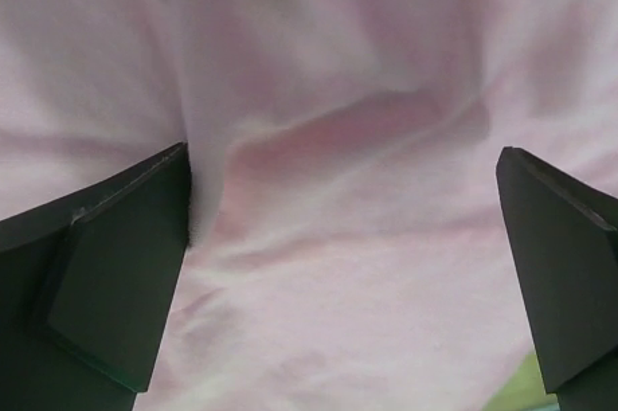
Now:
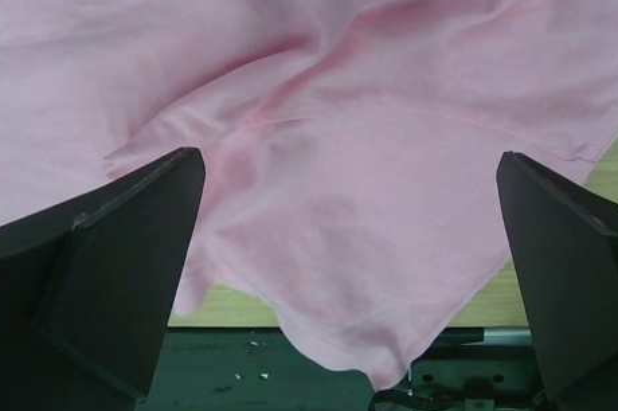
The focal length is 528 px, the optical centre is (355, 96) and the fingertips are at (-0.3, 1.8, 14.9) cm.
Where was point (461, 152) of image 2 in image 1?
[445, 275]
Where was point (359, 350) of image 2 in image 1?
out of view
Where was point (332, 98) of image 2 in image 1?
[253, 264]
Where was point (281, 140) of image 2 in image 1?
[203, 321]
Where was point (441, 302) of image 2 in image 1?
[453, 410]
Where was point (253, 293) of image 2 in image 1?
out of view
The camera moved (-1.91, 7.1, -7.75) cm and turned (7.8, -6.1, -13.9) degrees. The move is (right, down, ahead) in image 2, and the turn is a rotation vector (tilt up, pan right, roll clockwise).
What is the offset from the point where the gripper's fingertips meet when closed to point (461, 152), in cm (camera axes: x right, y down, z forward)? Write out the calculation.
Same point in image 1: (445, 275)
Lens distortion: small
Without the rotation = (445, 275) rotated by (-7.8, 6.1, 13.9) degrees = (452, 389)
Disparity in y = 389 - 152 = 237 px
Pixels from centre = 389 - 96 = 293 px
Depth = (focal length × move down - pixels from centre × move ahead) / disparity = (528 × 7.1 - 293 × (-7.75)) / 237 = (3748.8 - (-2270.75)) / 237 = 6019.55 / 237 = 25.4 cm
Right of the camera = (x - centre x) × depth / focal length = (461 - 355) × 25.4 / 528 = 5.1 cm
Down from the camera = (y - centre y) × depth / focal length = (152 - 96) × 25.4 / 528 = 2.7 cm
From the fingertips = (right, down, depth) - fingertips = (5.1, 2.7, 25.4) - (-0.3, 1.8, 14.9) = (5.4, 0.9, 10.5) cm
Would the fingertips close on that exact spot? no
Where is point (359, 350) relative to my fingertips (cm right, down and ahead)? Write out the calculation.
Same point in image 1: out of view, so can't triangulate
Depth ≈ 29.8 cm
Right of the camera ≈ 0.2 cm
Down from the camera ≈ 14.5 cm
From the fingertips = (right, down, depth) - fingertips = (0.2, 14.5, 29.8) - (-0.3, 1.8, 14.9) = (0.5, 12.7, 14.9) cm
Would the fingertips close on that exact spot? no
